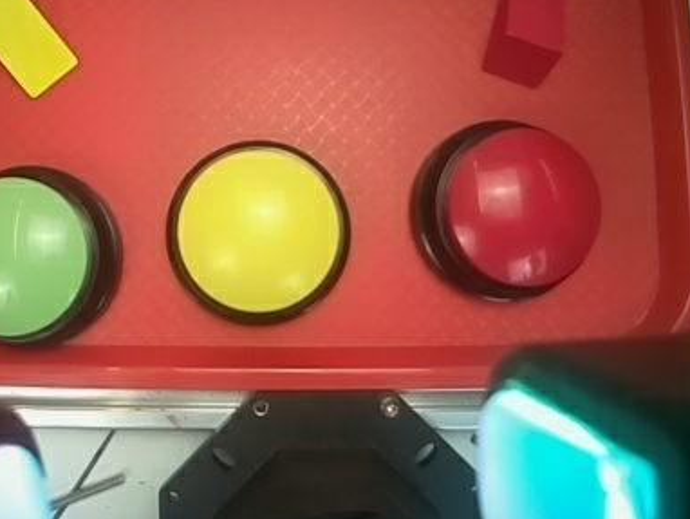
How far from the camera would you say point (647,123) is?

32.6 centimeters.

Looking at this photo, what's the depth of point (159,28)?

28.6 centimeters.

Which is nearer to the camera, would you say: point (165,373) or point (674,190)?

Point (165,373).

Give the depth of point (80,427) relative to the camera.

27.9 centimeters.

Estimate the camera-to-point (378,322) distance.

30.0 centimeters.

